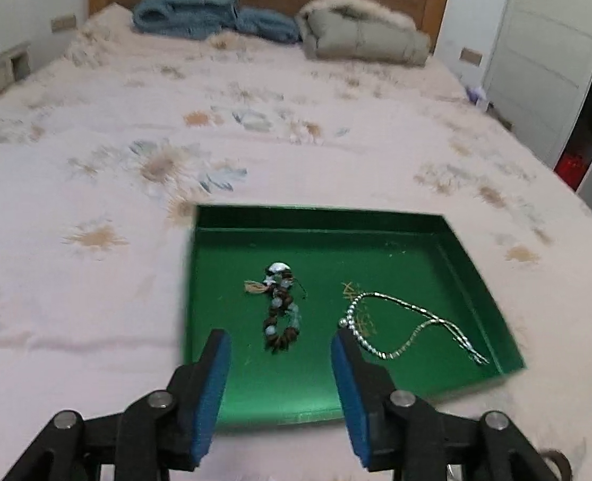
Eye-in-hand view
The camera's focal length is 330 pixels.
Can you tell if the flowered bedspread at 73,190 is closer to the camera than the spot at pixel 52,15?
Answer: yep
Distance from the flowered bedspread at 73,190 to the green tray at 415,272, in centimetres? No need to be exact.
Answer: ~45 cm
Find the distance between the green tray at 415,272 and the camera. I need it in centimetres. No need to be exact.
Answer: The depth is 35 cm.
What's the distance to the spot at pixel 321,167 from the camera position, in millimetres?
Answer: Roughly 489 mm from the viewpoint.
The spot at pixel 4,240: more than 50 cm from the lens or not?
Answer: nope
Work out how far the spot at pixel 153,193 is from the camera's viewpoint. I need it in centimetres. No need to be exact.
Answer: 39 cm from the camera.
